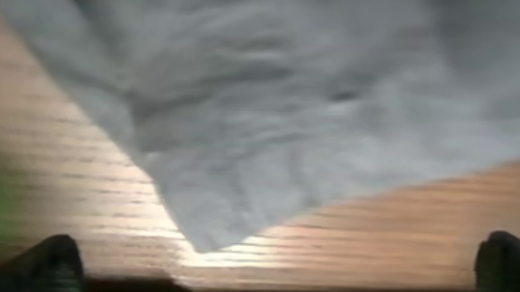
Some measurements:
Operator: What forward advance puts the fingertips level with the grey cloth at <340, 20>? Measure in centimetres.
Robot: roughly 6.2 cm
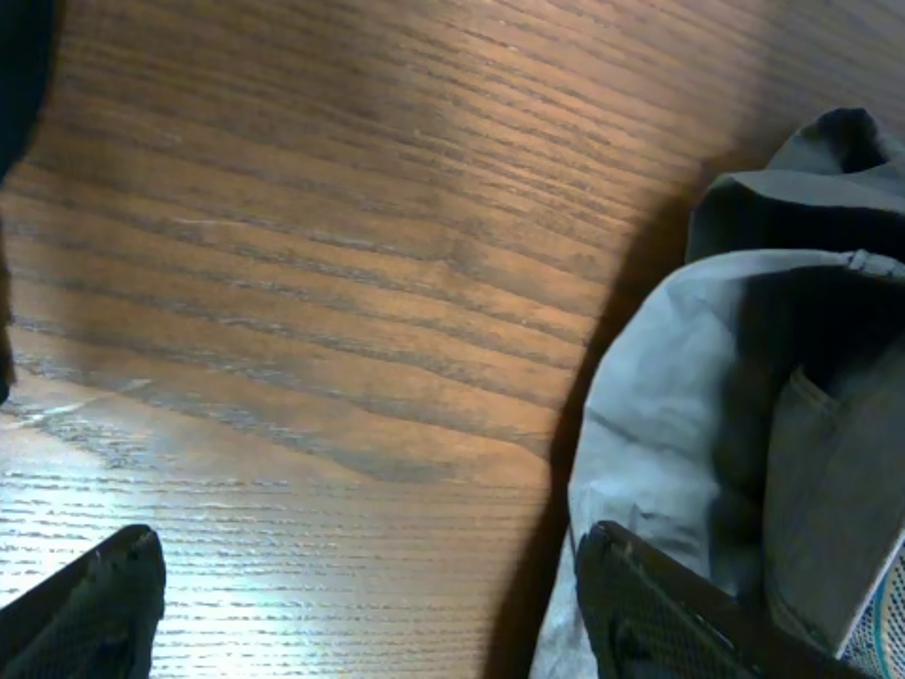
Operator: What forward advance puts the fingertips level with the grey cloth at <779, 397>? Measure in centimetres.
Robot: roughly 11.4 cm
